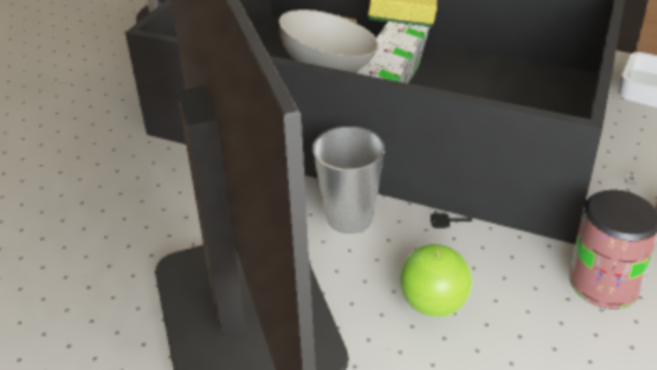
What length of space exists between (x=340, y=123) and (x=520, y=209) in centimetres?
23.6

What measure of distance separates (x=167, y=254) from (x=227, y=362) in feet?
0.558

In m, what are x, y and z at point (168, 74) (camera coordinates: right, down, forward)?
(-0.214, -0.148, 0.953)

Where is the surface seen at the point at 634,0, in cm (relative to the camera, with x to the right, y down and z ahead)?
(108.2, -65.3, 251.2)

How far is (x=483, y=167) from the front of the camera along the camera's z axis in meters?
0.847

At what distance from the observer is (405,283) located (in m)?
0.769

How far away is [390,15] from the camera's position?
109.5cm

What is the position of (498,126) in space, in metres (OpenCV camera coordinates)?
(0.188, -0.066, 0.803)

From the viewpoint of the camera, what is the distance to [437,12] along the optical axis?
1174 millimetres

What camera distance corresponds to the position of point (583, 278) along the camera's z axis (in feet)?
2.583

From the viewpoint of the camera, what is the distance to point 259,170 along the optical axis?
44.3 centimetres

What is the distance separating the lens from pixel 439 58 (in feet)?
3.874

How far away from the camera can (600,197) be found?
30.11 inches

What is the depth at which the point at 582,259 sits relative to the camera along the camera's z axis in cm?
77.9
